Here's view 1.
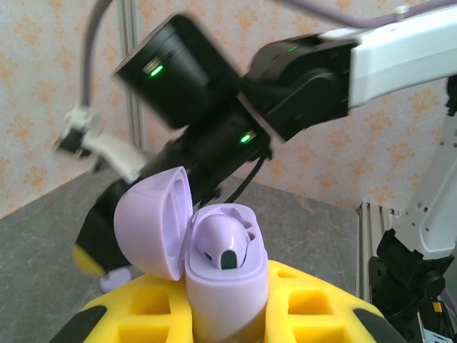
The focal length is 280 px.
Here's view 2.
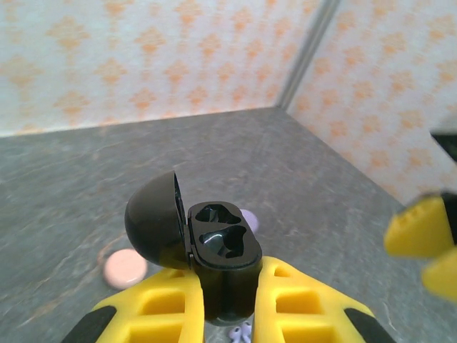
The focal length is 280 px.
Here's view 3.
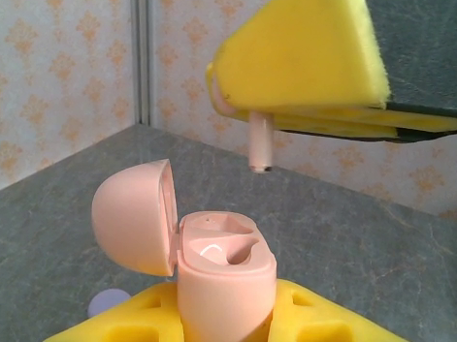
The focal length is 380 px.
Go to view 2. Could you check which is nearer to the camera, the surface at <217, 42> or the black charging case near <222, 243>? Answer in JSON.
{"answer": "black charging case near <222, 243>"}
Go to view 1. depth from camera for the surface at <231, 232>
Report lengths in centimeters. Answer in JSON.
{"answer_cm": 6}
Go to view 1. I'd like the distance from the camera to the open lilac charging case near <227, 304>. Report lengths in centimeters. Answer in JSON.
{"answer_cm": 6}
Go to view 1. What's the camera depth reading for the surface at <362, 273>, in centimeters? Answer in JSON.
{"answer_cm": 54}
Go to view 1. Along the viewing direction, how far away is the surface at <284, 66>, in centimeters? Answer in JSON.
{"answer_cm": 20}
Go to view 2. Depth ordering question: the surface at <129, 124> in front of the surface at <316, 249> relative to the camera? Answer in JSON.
{"answer": false}
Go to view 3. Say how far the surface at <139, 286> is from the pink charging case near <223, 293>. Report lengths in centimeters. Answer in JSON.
{"answer_cm": 43}
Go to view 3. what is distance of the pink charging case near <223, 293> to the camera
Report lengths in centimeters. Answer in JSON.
{"answer_cm": 7}
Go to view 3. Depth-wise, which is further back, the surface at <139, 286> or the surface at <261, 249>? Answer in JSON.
{"answer": "surface at <139, 286>"}
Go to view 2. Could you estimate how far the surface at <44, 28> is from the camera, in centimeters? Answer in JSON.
{"answer_cm": 42}
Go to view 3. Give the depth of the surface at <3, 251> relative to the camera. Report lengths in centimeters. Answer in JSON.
{"answer_cm": 49}
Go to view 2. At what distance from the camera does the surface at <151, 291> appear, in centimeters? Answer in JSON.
{"answer_cm": 7}
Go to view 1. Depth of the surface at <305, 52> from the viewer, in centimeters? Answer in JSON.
{"answer_cm": 19}
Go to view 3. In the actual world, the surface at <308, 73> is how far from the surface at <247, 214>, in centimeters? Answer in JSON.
{"answer_cm": 54}
